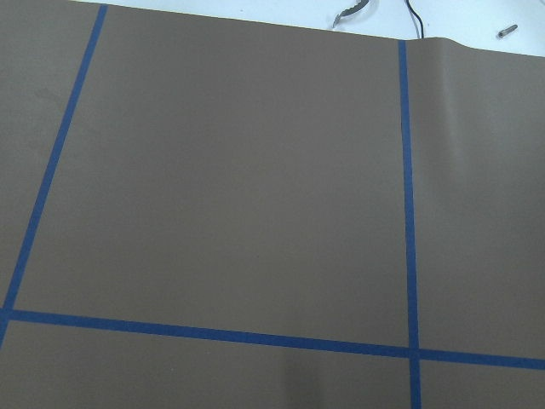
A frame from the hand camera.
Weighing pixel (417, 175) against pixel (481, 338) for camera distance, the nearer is pixel (481, 338).
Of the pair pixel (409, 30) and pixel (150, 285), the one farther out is pixel (409, 30).
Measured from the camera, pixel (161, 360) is 37.4 cm away.
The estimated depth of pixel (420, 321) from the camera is 40.4 cm.
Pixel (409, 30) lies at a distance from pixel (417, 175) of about 28.8 cm.
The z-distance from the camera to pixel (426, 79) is 51.1 cm.
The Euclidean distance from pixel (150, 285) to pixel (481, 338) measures 34.0 cm.
